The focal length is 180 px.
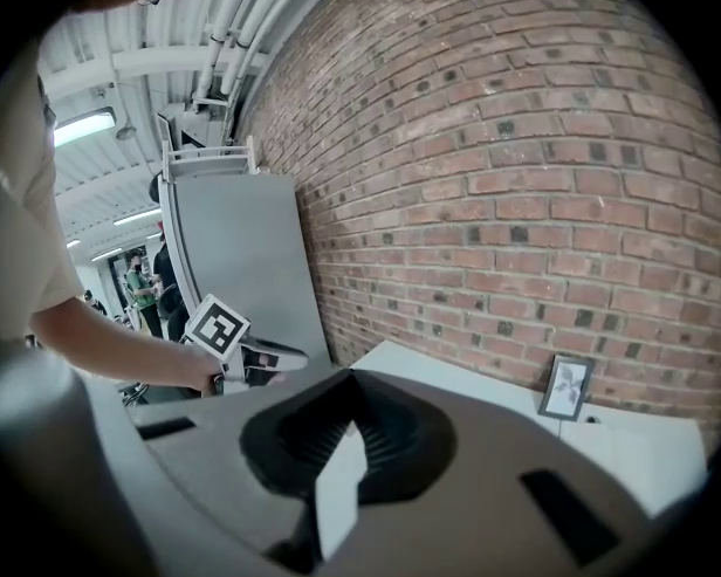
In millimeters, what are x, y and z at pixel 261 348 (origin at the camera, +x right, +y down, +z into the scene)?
(-153, 93, 246)

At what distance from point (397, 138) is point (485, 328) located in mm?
586

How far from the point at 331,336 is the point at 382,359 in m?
0.506

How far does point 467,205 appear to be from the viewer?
0.362 m

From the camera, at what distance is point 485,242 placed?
36.4cm

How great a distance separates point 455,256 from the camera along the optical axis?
427 millimetres

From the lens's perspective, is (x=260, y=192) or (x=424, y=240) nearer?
(x=424, y=240)

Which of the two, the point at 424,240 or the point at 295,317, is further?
the point at 295,317

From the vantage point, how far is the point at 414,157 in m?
0.400

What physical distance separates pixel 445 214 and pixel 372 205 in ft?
0.795

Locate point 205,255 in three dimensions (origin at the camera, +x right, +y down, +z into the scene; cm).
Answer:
(-56.2, -11.7, 51.2)

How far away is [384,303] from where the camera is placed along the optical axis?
660 millimetres

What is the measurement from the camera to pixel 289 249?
75.6 cm

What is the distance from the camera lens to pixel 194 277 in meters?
0.495

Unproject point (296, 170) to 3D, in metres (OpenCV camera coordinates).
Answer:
(-0.326, -0.605, 0.773)

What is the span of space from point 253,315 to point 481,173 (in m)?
0.892

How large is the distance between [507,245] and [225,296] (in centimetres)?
90.2

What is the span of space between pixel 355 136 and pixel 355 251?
419 millimetres

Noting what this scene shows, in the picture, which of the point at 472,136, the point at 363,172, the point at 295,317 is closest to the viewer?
the point at 472,136

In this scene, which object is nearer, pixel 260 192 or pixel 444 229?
pixel 444 229

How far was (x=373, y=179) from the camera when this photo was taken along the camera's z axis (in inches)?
20.14

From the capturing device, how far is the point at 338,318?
92.4 cm

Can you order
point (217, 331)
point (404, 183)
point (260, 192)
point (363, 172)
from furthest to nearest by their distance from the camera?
point (260, 192) > point (363, 172) > point (404, 183) > point (217, 331)
